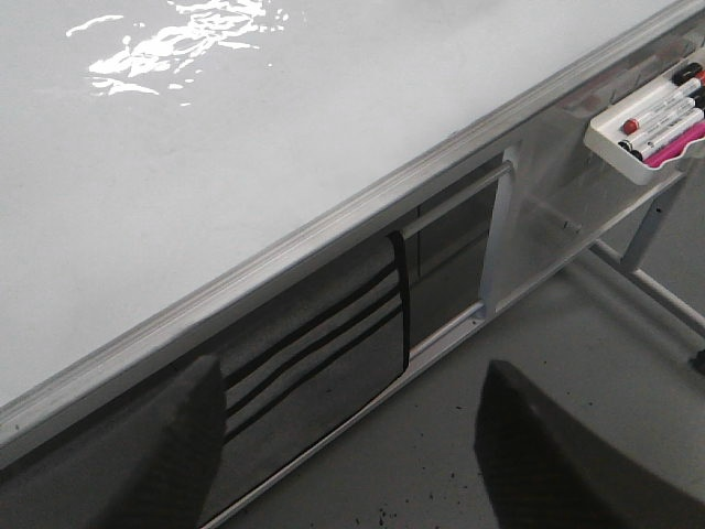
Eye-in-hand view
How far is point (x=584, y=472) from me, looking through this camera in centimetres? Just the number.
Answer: 7.4
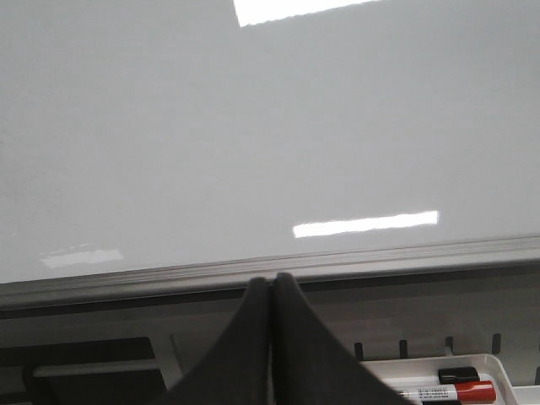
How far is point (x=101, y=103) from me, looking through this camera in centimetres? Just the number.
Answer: 35.1
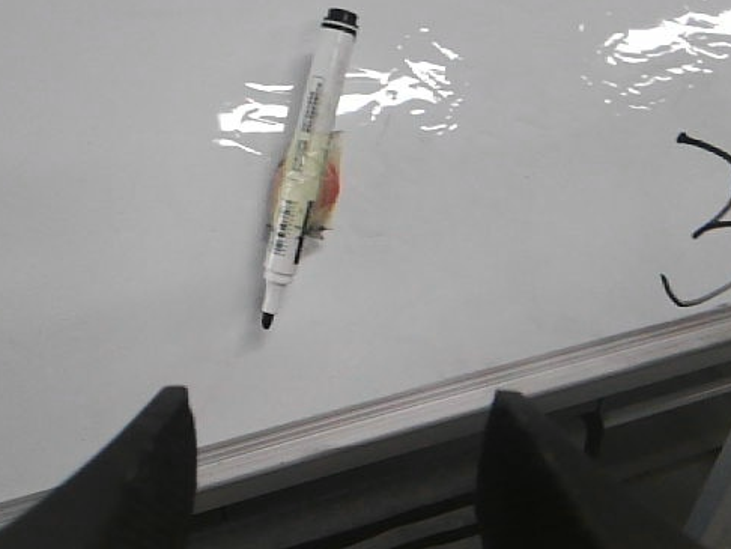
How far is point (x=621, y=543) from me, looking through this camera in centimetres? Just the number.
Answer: 7.7
